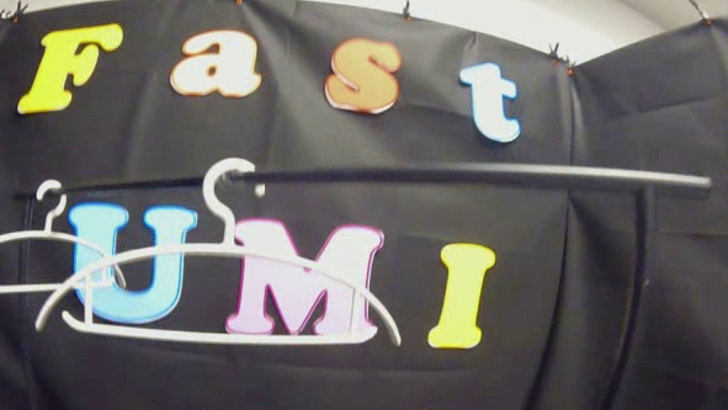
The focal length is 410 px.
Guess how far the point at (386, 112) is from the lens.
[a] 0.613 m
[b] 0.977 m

[b] 0.977 m

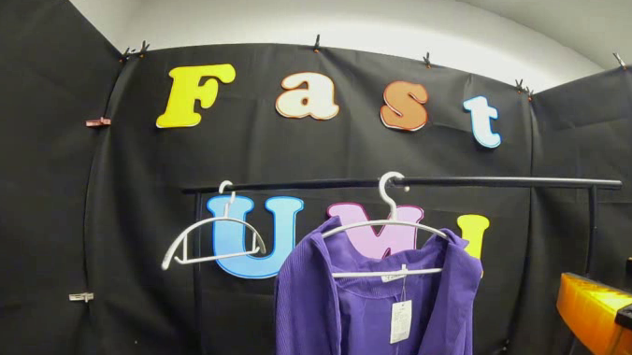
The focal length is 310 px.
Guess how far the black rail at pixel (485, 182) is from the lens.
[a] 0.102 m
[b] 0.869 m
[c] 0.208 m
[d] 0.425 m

[d] 0.425 m

